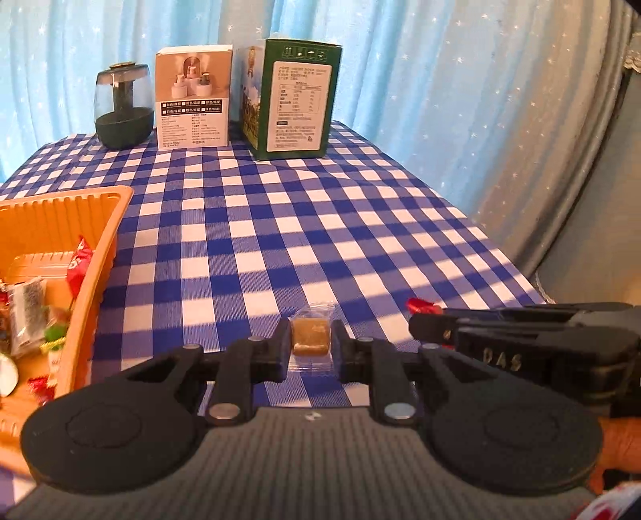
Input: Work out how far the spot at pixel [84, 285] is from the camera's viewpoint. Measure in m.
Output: around 0.161 meters
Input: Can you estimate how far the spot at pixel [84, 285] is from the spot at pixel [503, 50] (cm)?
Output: around 105.7 centimeters
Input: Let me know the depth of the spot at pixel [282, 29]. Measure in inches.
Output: around 24.3 inches
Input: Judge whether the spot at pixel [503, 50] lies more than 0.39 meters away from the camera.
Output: yes
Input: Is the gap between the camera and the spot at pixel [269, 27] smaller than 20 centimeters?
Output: no
